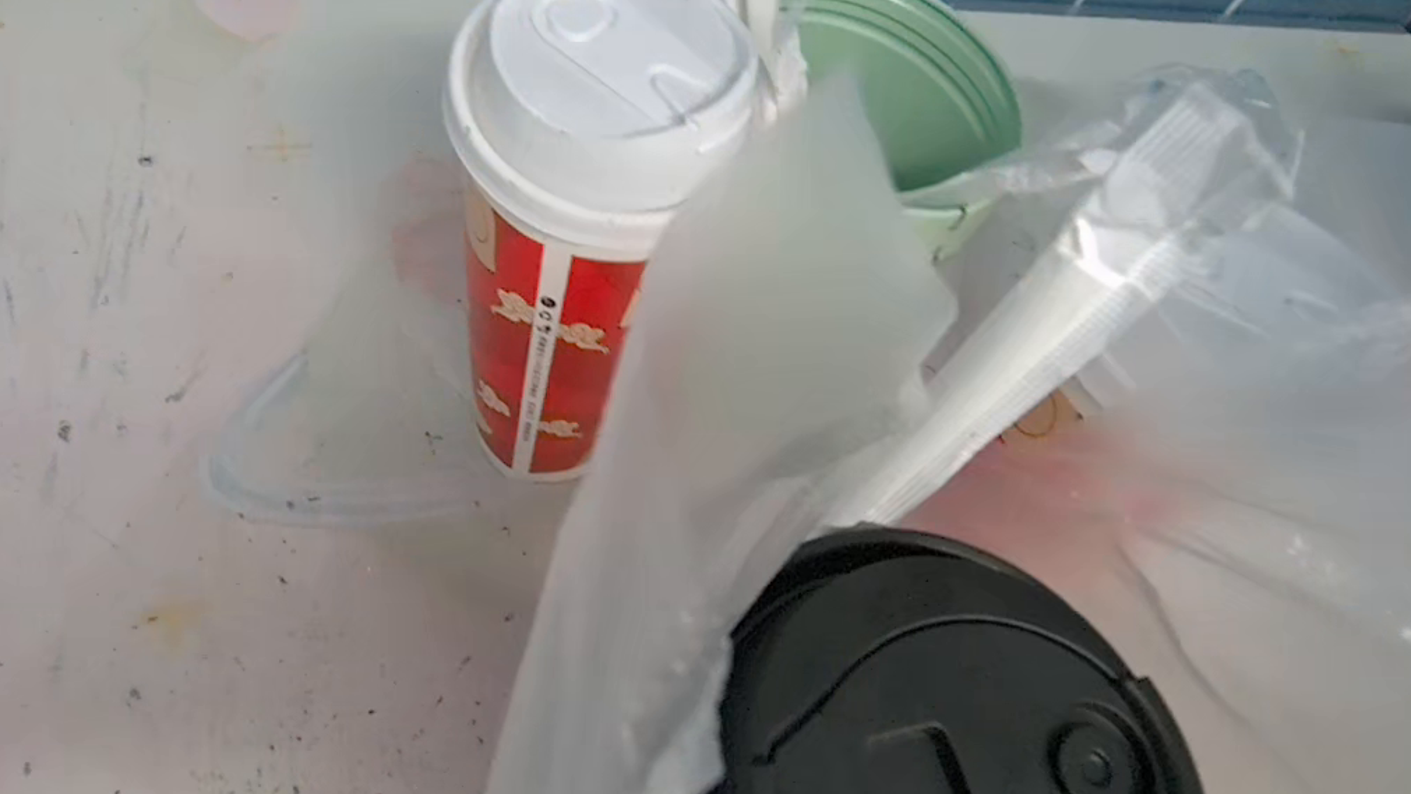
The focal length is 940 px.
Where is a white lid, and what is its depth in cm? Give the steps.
Pixel: (605, 66)
Edges: (485, 0), (702, 178)
Size in the image = √((702 - 485)² + (178 - 0)²) = 281 px
Real size ≈ 6.9 cm
Distance from the camera = focal length × real size / size in the image = 940 × 6.9 / 281 = 23.1 cm
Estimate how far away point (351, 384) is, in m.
0.39
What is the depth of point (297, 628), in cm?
34.5
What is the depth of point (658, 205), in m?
0.23
